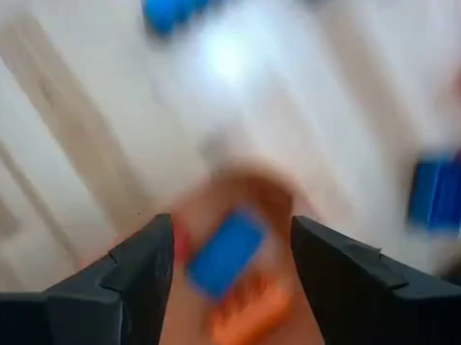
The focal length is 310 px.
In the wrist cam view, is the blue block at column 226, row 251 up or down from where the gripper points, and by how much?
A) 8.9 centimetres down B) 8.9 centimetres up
A)
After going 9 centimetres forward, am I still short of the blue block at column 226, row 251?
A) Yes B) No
A)
